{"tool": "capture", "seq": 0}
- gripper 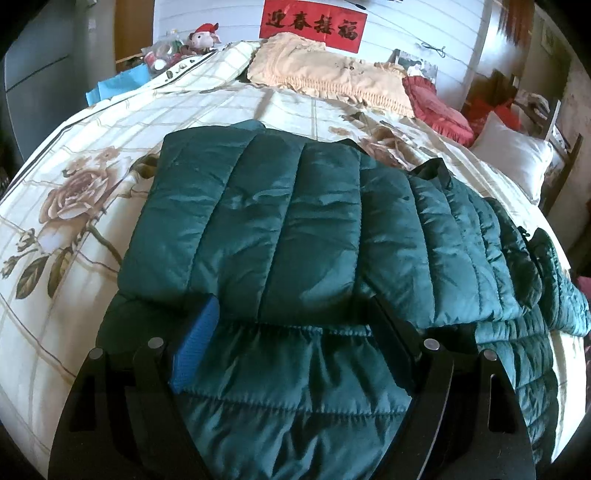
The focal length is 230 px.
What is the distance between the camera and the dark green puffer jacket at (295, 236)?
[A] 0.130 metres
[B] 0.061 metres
A
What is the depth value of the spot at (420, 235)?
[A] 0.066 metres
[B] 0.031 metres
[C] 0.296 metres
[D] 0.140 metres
D
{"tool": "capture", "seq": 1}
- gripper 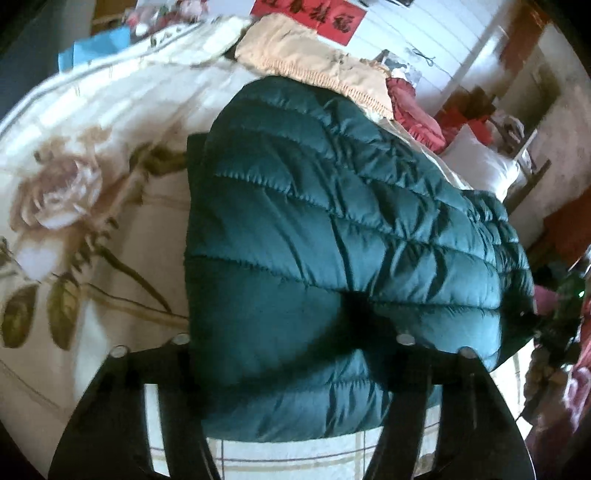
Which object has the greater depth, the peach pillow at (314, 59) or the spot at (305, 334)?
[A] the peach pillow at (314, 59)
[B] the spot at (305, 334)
A
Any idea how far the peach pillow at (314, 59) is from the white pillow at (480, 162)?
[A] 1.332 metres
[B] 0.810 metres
B
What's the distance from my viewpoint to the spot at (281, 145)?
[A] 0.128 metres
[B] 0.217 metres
A
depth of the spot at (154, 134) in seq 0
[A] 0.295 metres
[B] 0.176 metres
A
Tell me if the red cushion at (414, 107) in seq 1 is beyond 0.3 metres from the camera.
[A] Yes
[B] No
A
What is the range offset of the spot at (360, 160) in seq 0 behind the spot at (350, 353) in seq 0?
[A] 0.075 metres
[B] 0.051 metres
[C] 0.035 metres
A
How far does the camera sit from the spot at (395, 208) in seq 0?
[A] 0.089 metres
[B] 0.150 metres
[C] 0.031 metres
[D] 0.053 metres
B
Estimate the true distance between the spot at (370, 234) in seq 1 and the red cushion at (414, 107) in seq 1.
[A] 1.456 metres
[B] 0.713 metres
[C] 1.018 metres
C
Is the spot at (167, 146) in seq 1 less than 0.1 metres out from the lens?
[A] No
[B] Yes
A
